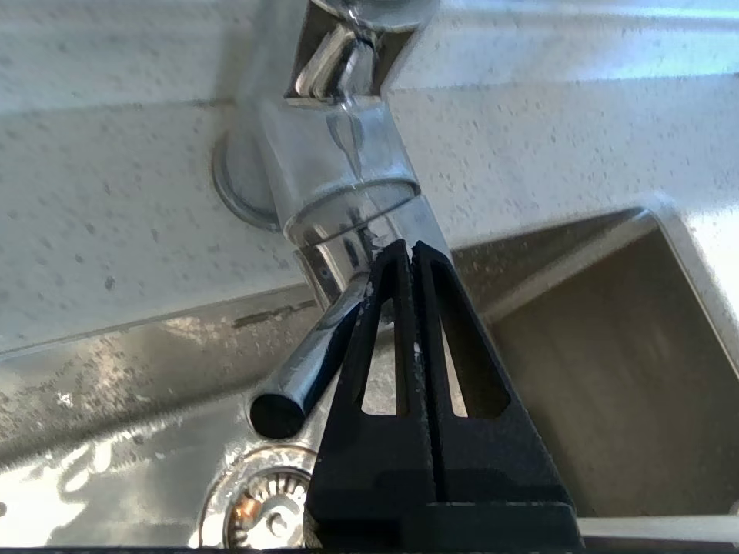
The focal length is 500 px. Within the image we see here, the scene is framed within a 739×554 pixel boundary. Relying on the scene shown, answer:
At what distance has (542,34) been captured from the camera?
0.300 metres

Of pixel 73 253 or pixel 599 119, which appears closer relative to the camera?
pixel 73 253

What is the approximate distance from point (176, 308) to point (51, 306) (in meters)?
0.047

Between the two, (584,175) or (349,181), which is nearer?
(349,181)

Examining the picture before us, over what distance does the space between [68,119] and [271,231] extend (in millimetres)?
103

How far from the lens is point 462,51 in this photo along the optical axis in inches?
11.53

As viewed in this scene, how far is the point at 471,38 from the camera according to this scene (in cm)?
28.6

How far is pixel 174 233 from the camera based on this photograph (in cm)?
22.5

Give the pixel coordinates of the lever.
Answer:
[310,362]

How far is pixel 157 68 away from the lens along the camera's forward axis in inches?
8.88

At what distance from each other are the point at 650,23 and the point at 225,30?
27.2 centimetres

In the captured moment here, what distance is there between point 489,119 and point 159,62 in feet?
0.644

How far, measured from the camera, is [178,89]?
23.7cm

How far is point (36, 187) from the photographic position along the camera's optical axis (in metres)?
0.211

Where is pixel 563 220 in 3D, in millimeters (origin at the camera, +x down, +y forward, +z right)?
(-36, 317, 123)

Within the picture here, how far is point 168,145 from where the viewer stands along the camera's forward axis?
23.8 centimetres

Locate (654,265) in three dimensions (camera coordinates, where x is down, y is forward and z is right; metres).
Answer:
(-0.008, 0.355, 0.203)

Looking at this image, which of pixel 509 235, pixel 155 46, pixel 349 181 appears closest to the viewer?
pixel 349 181
